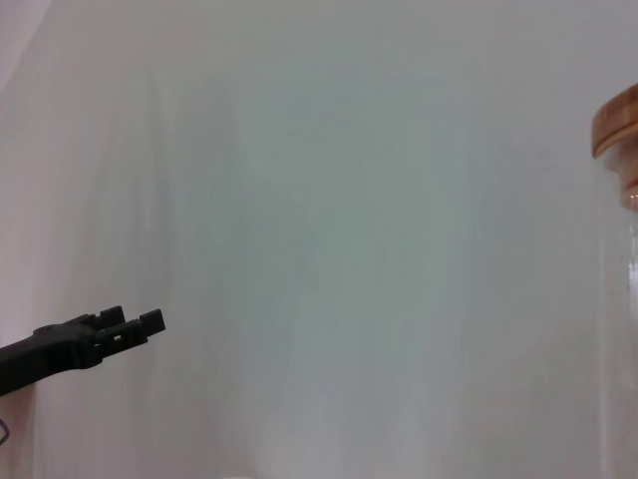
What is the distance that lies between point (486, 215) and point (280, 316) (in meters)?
0.147

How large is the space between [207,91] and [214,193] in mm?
81

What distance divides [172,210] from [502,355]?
0.888 feet

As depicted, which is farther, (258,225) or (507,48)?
(258,225)

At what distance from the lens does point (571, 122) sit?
295 mm

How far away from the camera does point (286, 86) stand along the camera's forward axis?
40.0cm

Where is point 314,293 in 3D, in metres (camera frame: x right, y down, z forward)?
(-0.007, 0.031, 0.364)

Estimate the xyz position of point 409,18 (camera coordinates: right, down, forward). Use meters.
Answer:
(0.048, -0.128, 0.348)

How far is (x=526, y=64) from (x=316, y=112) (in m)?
0.129

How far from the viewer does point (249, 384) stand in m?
0.394

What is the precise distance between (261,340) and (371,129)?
15.1cm

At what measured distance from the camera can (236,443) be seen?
392 millimetres

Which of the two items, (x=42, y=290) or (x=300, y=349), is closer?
(x=300, y=349)

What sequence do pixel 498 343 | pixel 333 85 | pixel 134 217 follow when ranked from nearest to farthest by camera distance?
1. pixel 498 343
2. pixel 333 85
3. pixel 134 217

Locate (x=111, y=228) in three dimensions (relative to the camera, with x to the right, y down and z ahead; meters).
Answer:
(-0.180, -0.012, 0.509)

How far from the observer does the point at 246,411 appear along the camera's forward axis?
39.2 cm

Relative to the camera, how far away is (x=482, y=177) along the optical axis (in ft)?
1.017

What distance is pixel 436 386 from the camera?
12.14 inches

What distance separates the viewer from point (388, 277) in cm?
33.2

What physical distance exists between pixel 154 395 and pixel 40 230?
233 mm

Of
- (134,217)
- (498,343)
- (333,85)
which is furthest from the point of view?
(134,217)

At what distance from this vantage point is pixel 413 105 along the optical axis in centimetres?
33.7
